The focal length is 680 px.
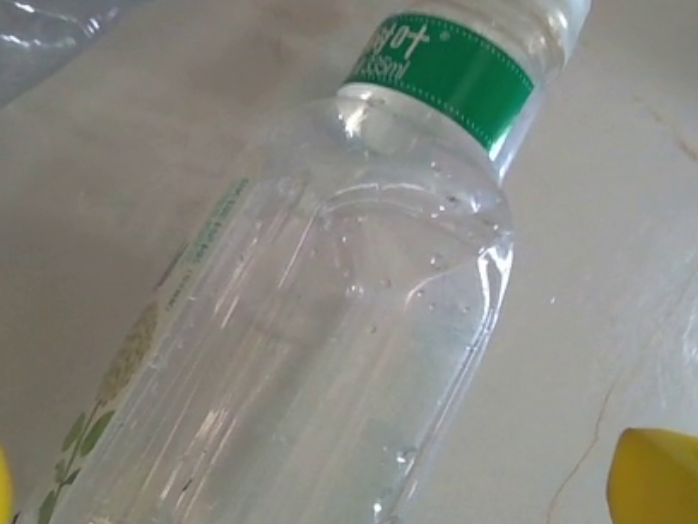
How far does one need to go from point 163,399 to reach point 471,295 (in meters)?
0.057

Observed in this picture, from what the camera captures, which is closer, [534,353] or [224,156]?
[224,156]

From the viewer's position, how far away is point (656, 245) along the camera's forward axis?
21.4 cm

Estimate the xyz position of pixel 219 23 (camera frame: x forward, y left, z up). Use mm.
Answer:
(155, 31, 57)

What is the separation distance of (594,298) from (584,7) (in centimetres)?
9.1

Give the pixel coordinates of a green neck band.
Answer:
[447, 74]

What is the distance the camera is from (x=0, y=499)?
9.2cm

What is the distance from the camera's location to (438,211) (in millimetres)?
125

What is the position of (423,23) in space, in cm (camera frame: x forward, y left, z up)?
(13.2, -1.5, 4.7)

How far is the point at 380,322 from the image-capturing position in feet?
0.383

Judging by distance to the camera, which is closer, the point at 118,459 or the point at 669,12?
the point at 118,459

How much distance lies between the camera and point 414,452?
11.7cm

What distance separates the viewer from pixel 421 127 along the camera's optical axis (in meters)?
0.126

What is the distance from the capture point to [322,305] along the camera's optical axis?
116 millimetres

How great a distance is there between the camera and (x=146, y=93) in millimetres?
150

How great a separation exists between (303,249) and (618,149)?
129mm

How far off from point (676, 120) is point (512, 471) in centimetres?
11.9

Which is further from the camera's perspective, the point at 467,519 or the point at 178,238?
the point at 467,519
